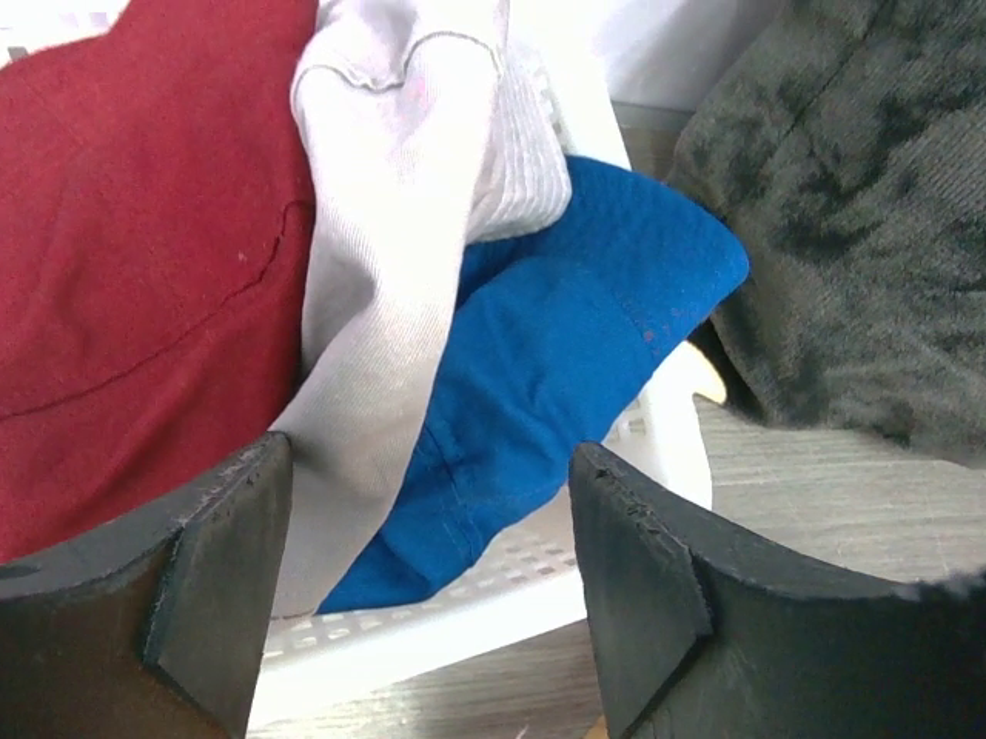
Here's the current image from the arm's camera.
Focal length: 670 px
- If the grey hat @ (401, 231) slid into the dark red hat @ (46, 277), which way would the dark red hat @ (46, 277) get knocked from the camera's view, left or right? Format: JSON
- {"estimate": "left"}
- In a left-right mirrored copy of the photo, which side of the grey hat @ (401, 231) is the blue hat @ (570, 354) on, left or right? Format: JSON
- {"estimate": "left"}
- Sweeping across the image from its right edge, which of the dark red hat @ (46, 277) or the blue hat @ (570, 354) would the gripper draw level with first? Format: JSON
- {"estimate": "the blue hat"}
- Moving at the same steady speed straight from the camera, which could the gripper reach first, the grey hat @ (401, 231) or the blue hat @ (570, 354)? Format: JSON
- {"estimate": "the grey hat"}
- Would the blue hat @ (570, 354) need a longer hook than the grey hat @ (401, 231) to pull it in to the camera? Format: JSON
- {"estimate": "yes"}
